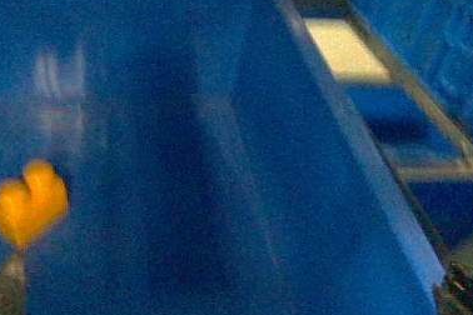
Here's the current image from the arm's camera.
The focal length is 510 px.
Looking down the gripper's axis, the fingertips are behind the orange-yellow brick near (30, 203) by 33 centimetres.
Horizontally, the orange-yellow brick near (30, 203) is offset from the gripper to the left.
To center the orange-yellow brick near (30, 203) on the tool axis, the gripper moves 15 centimetres left and 20 centimetres down.
